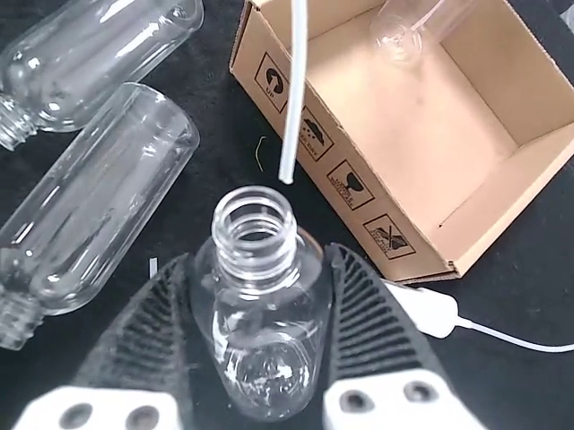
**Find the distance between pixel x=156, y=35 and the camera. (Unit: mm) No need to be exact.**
200 millimeters

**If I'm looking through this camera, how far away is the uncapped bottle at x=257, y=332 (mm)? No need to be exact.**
114 millimeters

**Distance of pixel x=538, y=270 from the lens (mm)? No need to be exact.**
261 millimeters

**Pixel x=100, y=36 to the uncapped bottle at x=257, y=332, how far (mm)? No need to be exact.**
152 millimeters

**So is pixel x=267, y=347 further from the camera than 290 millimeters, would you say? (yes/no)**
no

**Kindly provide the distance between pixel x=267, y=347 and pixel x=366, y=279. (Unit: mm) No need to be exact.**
34 millimeters

